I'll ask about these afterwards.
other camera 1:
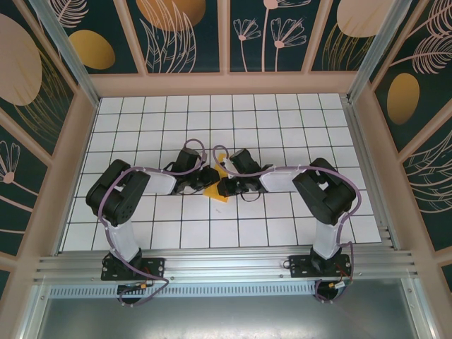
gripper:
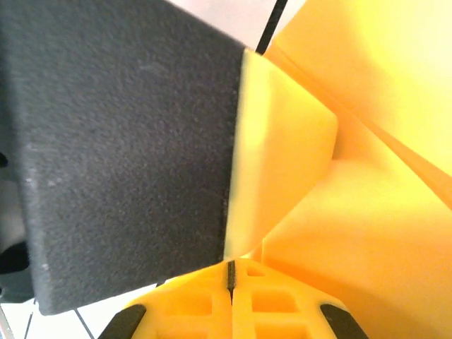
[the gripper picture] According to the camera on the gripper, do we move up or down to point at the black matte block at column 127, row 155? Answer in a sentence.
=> In my own camera frame, to point at the black matte block at column 127, row 155 I have to go up.
